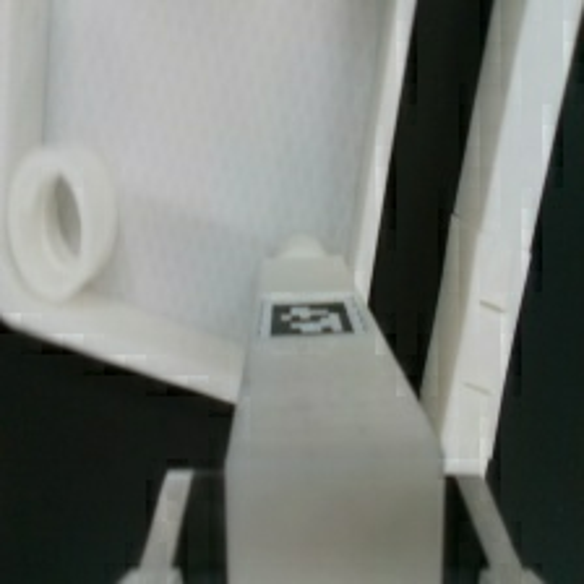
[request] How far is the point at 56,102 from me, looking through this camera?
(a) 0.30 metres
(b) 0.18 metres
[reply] b
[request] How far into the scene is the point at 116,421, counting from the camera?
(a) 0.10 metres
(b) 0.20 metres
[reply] b
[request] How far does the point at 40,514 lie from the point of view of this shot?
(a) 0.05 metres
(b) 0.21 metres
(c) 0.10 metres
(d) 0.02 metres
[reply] b
